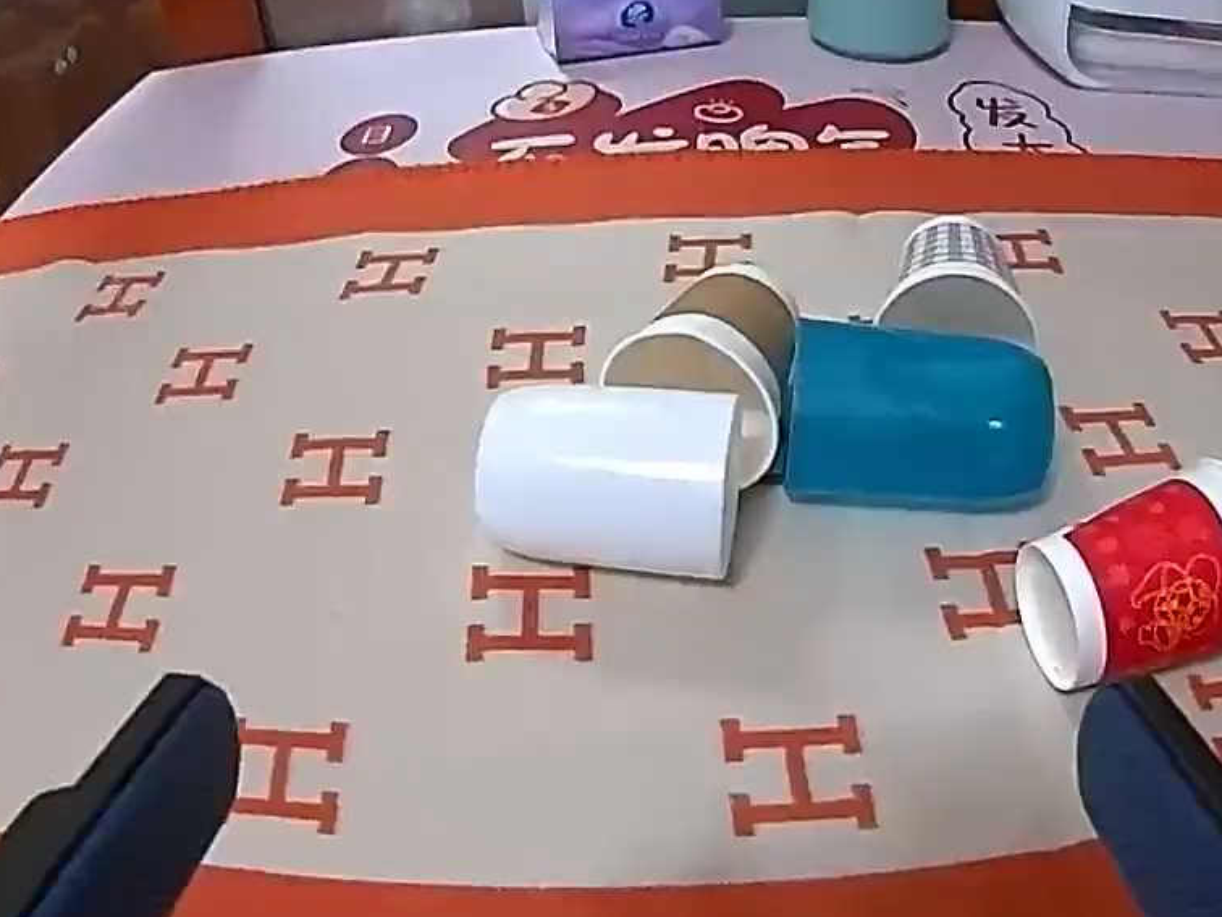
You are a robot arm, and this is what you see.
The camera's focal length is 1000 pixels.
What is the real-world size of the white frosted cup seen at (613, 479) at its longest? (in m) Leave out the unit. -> 0.093
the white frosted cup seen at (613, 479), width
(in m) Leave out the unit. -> 0.064
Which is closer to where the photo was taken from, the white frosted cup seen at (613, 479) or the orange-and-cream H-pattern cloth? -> orange-and-cream H-pattern cloth
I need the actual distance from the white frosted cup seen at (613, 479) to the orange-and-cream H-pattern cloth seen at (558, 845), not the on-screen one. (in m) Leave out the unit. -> 0.123
